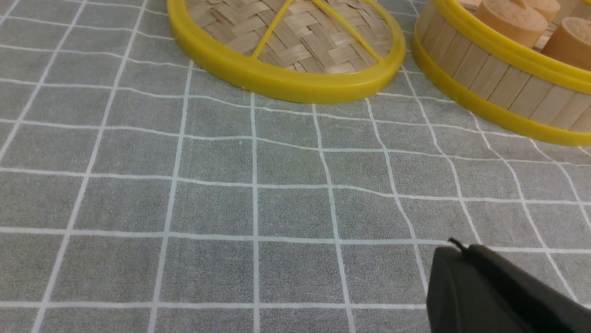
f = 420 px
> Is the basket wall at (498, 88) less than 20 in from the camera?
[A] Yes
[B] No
[A]
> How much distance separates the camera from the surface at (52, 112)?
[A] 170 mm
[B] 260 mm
[B]
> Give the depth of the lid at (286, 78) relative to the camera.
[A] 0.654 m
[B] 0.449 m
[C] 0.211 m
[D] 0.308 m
[D]
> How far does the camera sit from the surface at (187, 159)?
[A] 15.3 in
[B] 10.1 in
[B]
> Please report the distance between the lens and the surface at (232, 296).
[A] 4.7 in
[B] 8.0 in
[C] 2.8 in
[B]
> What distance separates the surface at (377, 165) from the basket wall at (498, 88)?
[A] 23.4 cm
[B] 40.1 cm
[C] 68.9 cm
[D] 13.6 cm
[D]
